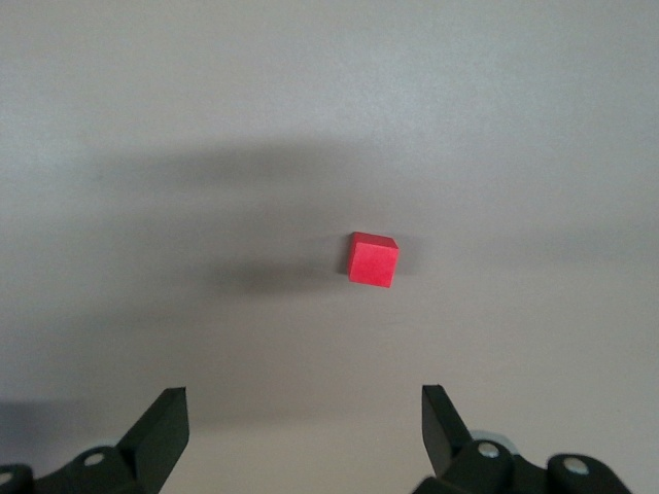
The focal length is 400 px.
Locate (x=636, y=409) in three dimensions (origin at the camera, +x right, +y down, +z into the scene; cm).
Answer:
(31.4, 16.5, 40.7)

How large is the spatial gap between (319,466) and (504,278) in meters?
0.273

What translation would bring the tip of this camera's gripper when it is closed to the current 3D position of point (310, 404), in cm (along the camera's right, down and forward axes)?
(-1.1, 9.8, 23.7)

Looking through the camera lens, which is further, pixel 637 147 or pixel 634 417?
pixel 634 417

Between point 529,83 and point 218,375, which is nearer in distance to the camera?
point 529,83

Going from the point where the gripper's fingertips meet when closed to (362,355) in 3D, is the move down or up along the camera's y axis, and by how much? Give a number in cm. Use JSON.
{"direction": "down", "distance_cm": 4.4}

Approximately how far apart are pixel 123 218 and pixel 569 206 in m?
0.392

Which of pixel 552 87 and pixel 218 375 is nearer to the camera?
pixel 552 87

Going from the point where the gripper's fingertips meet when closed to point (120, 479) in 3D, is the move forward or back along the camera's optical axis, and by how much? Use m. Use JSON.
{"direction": "back", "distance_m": 0.069}

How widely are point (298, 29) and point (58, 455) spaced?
1.568ft

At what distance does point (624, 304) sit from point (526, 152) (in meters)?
0.179

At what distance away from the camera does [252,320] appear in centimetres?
37.4

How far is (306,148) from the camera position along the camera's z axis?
0.332m

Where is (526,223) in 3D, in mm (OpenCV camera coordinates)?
(173, -22, 352)

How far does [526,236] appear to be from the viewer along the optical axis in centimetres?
35.5

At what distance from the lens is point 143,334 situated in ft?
1.235

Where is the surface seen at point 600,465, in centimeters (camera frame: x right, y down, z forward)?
(6.5, 5.2, 9.5)

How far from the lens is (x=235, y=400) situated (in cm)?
39.8

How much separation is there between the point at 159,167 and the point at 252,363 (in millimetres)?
200

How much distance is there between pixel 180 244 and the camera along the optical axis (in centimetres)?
35.3

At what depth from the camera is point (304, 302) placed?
370 millimetres

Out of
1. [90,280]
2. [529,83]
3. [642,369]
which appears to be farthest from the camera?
[642,369]

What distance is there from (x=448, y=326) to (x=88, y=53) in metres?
0.385

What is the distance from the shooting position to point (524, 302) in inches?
14.68

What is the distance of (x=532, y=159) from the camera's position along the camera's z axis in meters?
0.336

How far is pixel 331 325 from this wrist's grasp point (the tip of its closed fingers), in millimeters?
214

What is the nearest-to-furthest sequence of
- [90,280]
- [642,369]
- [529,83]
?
[529,83]
[90,280]
[642,369]
